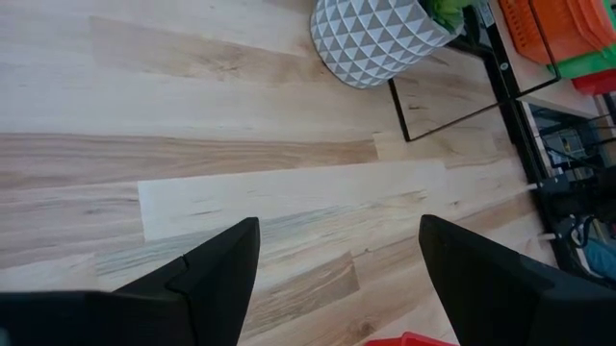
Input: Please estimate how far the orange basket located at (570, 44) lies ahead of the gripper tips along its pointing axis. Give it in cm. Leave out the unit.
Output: 28.2
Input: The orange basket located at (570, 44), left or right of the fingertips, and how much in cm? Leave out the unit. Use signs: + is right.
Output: +28.1
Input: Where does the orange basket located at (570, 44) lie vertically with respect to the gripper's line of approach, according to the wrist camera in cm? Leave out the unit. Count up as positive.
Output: +7.6
